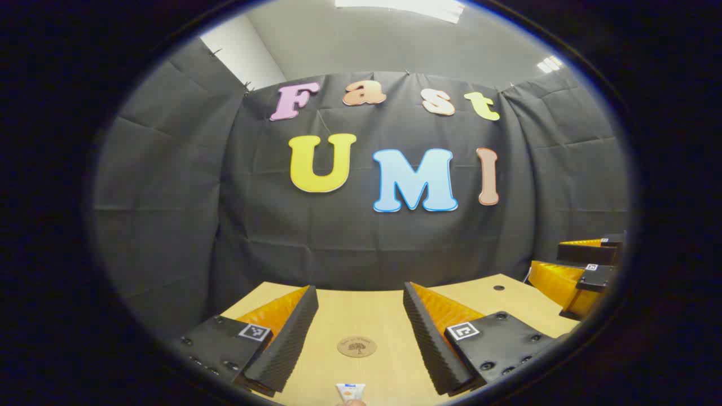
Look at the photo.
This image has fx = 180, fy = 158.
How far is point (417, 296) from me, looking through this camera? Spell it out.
Eleven centimetres.
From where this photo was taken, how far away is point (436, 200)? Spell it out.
Eighty-five centimetres.
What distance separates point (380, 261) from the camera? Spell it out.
Eighty-six centimetres.
